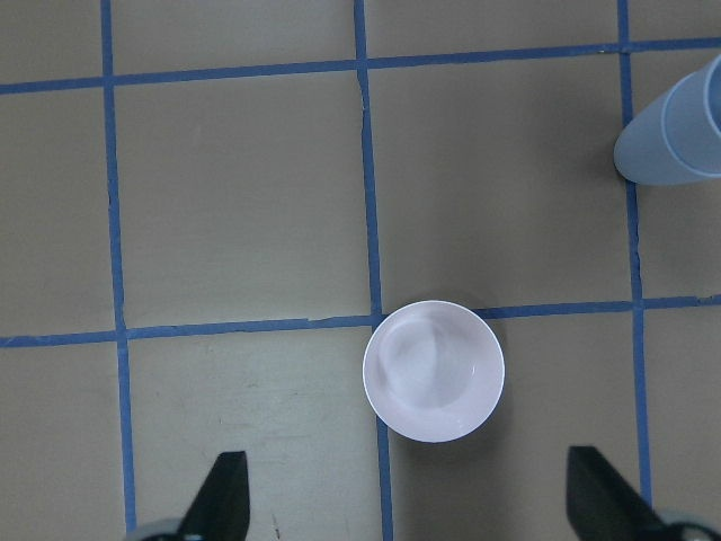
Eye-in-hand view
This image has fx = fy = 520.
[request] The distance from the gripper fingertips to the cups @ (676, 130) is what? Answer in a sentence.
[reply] The cups @ (676, 130) sits 13.5 in from the gripper's fingertips.
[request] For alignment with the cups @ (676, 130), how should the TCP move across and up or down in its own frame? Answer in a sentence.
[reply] To center the cups @ (676, 130) on the tool axis, the gripper moves 8.4 in to the right and 5.4 in up.
